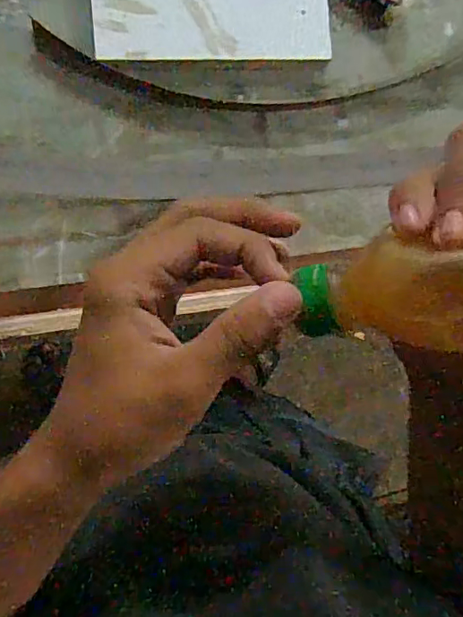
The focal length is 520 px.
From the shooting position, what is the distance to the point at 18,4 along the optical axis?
486mm

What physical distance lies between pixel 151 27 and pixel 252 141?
143mm

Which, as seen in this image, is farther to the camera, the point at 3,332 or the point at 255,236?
the point at 3,332

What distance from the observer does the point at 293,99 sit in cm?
52.4

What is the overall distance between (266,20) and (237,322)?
0.41 meters

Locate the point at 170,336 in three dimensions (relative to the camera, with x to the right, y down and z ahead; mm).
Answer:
(-25, 12, 217)

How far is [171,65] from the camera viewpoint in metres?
0.50

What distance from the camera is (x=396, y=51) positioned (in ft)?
1.81

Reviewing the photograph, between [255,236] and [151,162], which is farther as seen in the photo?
[151,162]

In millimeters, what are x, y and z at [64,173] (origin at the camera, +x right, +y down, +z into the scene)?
(-157, -127, 486)

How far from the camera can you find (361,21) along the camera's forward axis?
537 mm

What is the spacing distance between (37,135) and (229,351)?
1.226 ft

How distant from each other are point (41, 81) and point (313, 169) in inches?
10.95

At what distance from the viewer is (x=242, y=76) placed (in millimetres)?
510

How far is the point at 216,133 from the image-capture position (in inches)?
20.08

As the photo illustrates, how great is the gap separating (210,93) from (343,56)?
144 mm

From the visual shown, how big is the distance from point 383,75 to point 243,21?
159 mm

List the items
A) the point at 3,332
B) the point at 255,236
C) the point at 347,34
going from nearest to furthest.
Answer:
the point at 255,236
the point at 3,332
the point at 347,34

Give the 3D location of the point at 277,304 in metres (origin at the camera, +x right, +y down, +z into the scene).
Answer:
(0.019, -0.002, 0.213)

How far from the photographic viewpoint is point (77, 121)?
48.9 centimetres

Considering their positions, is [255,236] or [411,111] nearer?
[255,236]

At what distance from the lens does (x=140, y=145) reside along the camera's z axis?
49.4 cm

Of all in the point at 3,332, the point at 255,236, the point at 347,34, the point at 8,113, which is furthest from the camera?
the point at 347,34
